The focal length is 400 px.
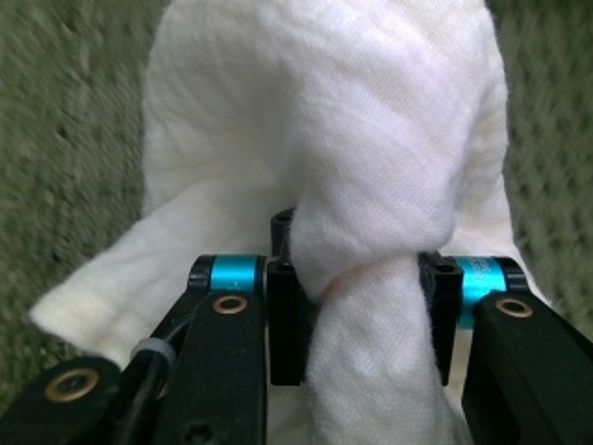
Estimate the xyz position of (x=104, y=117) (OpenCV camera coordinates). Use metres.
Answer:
(-0.081, -0.045, 0.173)

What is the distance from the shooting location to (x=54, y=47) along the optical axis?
165 millimetres

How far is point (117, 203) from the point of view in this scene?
0.161m

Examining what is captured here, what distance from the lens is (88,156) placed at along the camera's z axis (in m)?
0.167

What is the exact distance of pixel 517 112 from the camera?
0.163 metres

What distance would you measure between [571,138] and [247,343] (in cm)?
16.3

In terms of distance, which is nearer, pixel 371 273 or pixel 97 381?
pixel 97 381

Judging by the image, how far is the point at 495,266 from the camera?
8.3 centimetres

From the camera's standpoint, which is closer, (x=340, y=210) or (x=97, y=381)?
(x=97, y=381)

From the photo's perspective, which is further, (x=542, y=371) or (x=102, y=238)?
(x=102, y=238)

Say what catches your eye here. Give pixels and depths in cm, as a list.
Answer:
- cloth (360, 306): 7.4 cm

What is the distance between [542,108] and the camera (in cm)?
16.3

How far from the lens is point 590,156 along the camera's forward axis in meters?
0.158

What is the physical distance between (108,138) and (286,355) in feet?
0.426

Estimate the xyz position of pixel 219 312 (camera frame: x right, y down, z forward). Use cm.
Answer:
(-1.3, 1.5, 6.9)

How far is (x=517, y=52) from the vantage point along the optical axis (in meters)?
0.172

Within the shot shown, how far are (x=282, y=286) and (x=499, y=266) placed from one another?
0.150 feet
